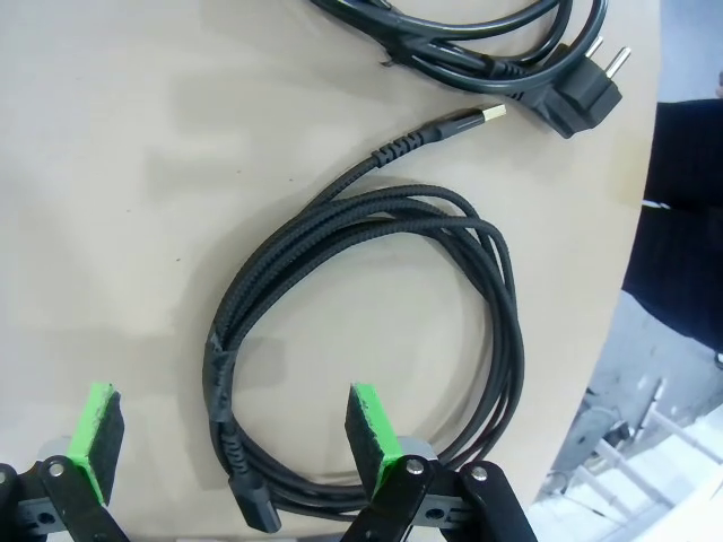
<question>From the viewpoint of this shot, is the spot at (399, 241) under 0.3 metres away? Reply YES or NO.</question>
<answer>YES</answer>
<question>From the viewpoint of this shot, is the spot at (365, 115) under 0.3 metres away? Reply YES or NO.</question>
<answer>YES</answer>
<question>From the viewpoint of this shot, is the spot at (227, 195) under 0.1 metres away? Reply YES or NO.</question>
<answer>NO</answer>
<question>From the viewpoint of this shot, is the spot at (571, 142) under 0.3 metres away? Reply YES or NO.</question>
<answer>YES</answer>
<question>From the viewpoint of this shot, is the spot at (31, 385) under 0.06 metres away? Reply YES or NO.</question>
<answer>NO</answer>
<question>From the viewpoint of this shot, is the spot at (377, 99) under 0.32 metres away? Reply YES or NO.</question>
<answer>YES</answer>
